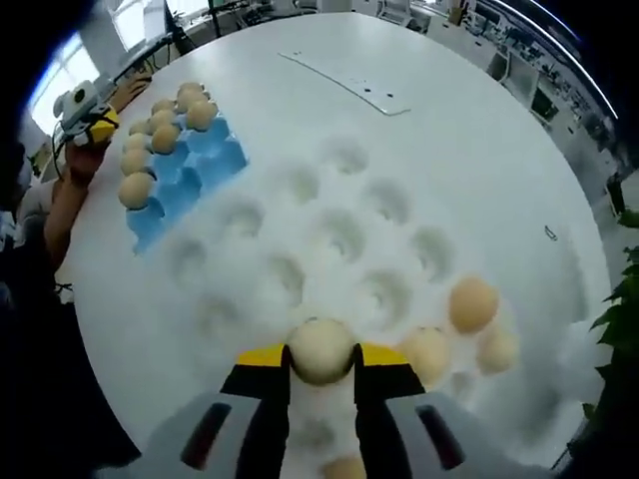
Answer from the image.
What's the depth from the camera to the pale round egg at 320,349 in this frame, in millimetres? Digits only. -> 97
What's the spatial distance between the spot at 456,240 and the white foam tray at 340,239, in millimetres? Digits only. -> 98
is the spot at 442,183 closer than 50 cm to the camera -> Yes.
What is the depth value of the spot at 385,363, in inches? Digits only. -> 3.2
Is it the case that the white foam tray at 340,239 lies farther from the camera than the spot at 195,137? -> No.
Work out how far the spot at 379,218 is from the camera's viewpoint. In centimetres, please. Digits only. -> 15.3
